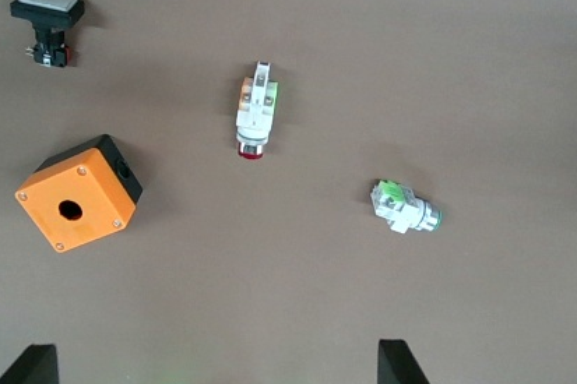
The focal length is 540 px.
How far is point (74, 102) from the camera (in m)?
0.502
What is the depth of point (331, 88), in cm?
47.9
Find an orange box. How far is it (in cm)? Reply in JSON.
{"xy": [78, 198], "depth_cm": 47.1}
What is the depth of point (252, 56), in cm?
47.0
